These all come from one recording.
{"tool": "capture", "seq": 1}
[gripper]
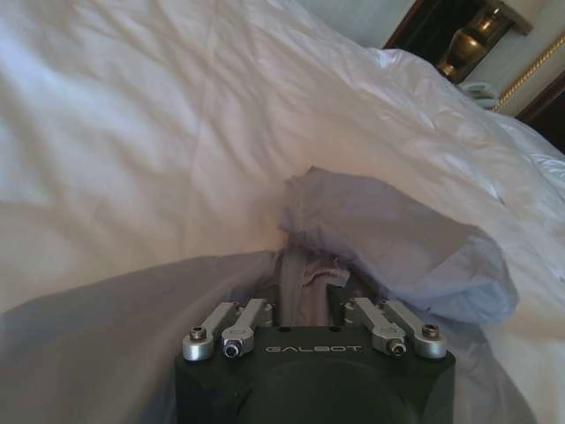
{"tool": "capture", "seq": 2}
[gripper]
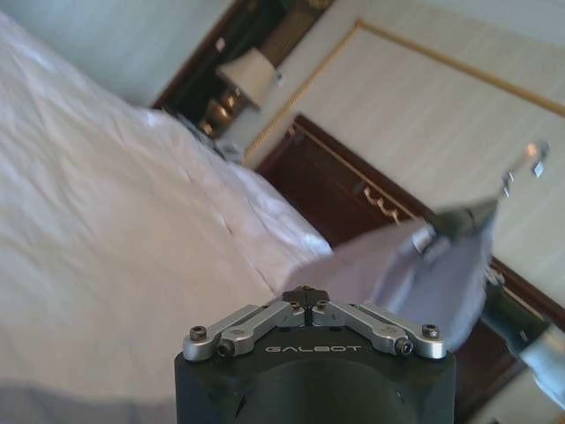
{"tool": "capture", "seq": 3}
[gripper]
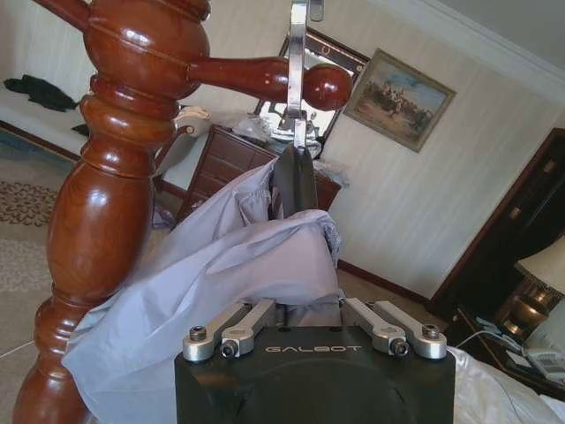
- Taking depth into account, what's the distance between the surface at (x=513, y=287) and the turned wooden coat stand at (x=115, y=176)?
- ~408.2 cm
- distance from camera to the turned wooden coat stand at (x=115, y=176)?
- 27.5 cm or so.
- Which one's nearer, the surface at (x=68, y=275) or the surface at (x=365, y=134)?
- I'd say the surface at (x=68, y=275).
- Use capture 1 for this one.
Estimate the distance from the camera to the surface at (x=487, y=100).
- The surface at (x=487, y=100) sits about 188.5 cm away.
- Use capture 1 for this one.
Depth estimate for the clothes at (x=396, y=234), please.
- That's 27.2 cm.
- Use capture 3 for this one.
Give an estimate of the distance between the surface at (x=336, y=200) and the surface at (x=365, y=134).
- Around 70.1 cm.
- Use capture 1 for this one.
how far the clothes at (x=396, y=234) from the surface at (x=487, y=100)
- Estimated: 201.5 cm.
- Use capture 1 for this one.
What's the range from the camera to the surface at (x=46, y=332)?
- 15.1 cm from the camera.
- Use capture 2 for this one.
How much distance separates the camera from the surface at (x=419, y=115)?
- It's 210.9 cm away.
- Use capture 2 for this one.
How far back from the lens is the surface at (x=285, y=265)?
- Roughly 104.3 cm from the viewpoint.
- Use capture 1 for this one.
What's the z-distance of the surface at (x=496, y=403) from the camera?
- 23.0 cm, roughly.
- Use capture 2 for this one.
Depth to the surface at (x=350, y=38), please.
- About 256.5 cm from the camera.
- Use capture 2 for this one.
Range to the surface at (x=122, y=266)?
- The surface at (x=122, y=266) sits about 55.7 cm away.
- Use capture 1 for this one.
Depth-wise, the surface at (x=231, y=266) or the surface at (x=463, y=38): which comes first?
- The surface at (x=231, y=266) is nearer.
